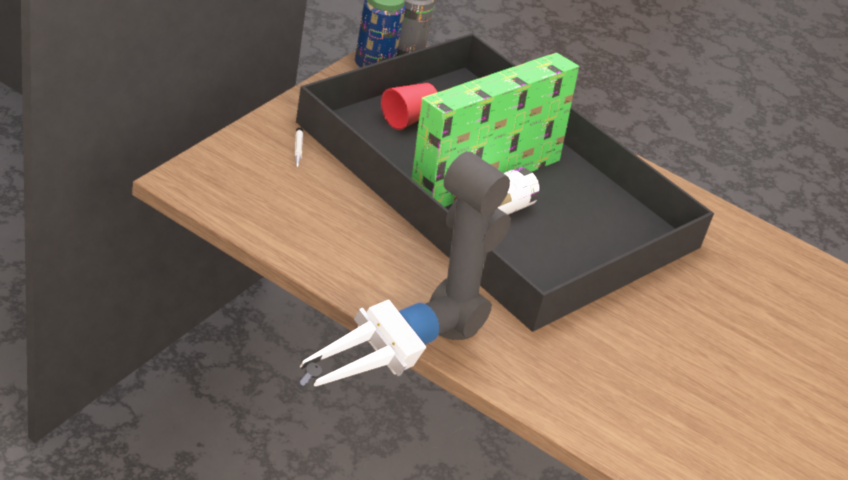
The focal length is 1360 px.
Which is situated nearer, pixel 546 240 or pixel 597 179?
pixel 546 240

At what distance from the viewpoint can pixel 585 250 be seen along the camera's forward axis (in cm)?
221.0

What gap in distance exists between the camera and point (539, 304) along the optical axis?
200.7 centimetres

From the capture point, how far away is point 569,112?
2.401 m

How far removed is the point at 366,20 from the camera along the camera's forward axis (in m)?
2.447

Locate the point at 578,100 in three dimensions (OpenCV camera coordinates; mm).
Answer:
(458, -414, 4040)

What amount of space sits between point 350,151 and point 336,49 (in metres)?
1.827

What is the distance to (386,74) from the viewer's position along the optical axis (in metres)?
2.430

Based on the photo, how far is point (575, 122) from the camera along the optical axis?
2397mm

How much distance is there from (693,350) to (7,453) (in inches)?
54.92

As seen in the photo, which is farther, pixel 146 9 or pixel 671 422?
pixel 146 9

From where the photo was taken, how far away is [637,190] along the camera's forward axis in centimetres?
233.5

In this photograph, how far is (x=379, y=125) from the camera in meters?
2.380

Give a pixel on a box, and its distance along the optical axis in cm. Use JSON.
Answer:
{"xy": [496, 121], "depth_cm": 220.1}

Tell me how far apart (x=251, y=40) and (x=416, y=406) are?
875 mm

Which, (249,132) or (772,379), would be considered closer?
(772,379)

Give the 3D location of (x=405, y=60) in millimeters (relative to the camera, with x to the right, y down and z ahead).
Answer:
(-33, -322, 2442)

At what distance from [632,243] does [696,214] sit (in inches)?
4.60
